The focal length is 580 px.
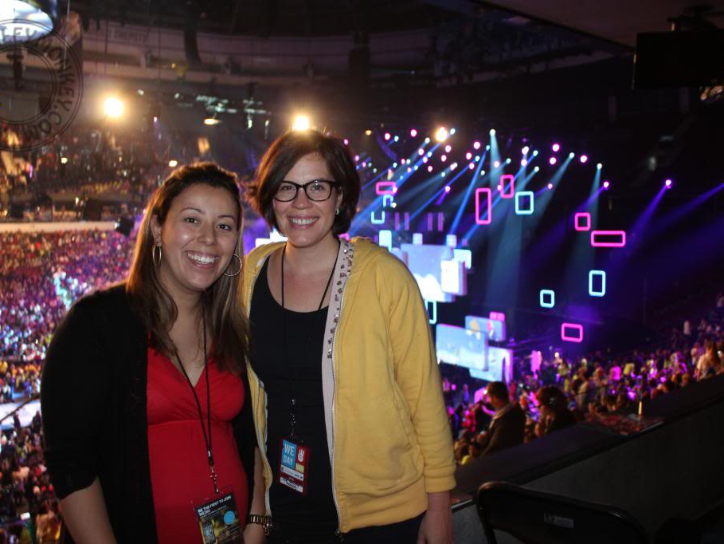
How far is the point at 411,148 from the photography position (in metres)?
13.7

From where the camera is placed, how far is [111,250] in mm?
8573

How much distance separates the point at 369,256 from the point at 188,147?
8.72 metres

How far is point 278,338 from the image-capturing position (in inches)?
52.7

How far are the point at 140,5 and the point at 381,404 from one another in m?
8.89

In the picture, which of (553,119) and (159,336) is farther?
(553,119)

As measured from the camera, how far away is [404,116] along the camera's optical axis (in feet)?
33.5

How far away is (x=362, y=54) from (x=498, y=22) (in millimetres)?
6062

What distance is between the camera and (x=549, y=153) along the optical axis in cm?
1232

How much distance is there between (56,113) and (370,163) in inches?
326

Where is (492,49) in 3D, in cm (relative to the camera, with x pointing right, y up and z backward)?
(246, 418, -1095)

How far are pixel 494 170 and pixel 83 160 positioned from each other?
8.91 m

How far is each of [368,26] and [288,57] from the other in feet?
5.87

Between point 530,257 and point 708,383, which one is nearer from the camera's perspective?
point 708,383

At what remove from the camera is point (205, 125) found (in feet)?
30.6

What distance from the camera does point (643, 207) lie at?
11253 millimetres

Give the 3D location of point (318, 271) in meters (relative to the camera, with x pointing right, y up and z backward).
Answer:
(-0.11, 0.00, -1.38)

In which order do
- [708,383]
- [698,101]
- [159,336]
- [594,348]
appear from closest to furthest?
[159,336]
[708,383]
[698,101]
[594,348]

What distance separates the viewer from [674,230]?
11.2 m

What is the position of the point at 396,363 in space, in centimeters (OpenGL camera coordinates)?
(8, -21, -131)

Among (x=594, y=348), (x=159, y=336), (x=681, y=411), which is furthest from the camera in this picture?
(x=594, y=348)

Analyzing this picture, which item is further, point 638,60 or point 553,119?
point 553,119

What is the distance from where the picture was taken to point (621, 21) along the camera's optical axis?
13.5ft
